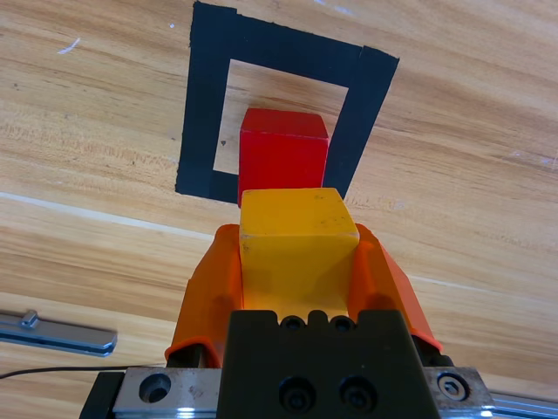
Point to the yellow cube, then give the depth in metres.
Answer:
(296, 240), 0.120 metres

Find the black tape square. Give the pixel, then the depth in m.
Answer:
(205, 105), 0.183 m

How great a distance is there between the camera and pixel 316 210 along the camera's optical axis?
0.131m

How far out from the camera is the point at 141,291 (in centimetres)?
25.5

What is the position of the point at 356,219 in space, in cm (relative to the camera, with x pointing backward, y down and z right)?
(-22.0, 0.2, 5.0)

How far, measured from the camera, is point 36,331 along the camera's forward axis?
263mm

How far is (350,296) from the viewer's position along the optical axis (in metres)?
0.132

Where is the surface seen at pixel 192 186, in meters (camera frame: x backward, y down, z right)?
(-0.208, -0.019, -0.053)

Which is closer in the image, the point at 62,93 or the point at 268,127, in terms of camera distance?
the point at 268,127

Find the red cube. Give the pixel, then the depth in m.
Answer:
(283, 157), 0.153 m

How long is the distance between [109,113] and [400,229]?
188mm

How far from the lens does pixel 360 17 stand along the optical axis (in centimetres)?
16.0

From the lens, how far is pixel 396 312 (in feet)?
0.269

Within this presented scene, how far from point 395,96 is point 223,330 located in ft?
0.488

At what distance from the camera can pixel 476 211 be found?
216 millimetres

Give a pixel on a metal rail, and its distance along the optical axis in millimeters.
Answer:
(57, 332), 266 millimeters

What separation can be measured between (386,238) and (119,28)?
19.3 cm

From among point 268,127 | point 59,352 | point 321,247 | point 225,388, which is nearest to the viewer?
point 225,388

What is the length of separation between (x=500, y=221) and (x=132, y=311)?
0.273 m

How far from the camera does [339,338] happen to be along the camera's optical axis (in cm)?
7.5

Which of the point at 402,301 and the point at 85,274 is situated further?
the point at 85,274
